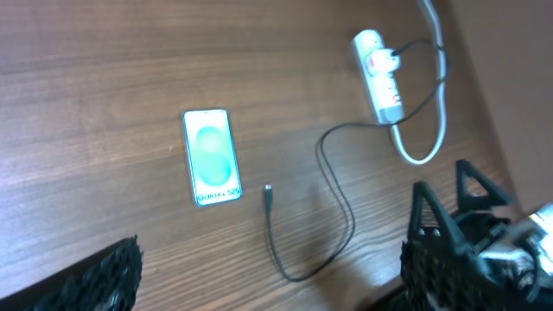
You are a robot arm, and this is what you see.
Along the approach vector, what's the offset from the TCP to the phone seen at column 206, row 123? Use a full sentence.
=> The fingertips would come level with the phone after a forward move of 34.2cm.
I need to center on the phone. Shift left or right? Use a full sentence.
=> To center on the phone, the arm must translate left.
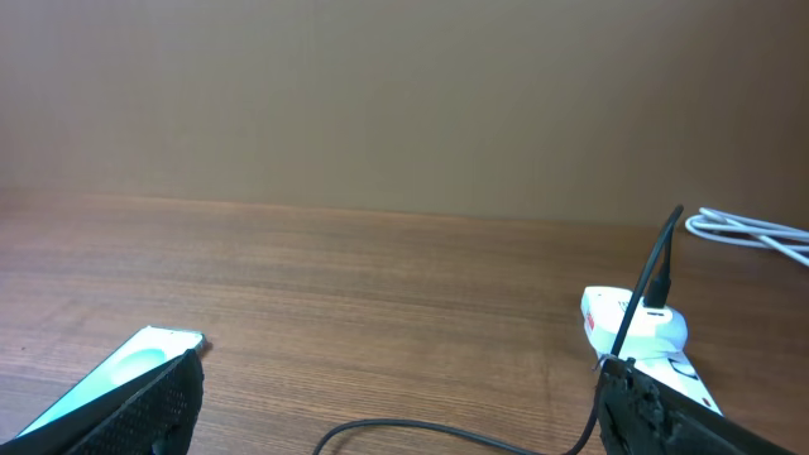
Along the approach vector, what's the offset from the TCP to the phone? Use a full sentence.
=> The fingertips would come level with the phone after a forward move of 21.0cm.
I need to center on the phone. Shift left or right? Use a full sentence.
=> To center on the phone, the arm must translate left.
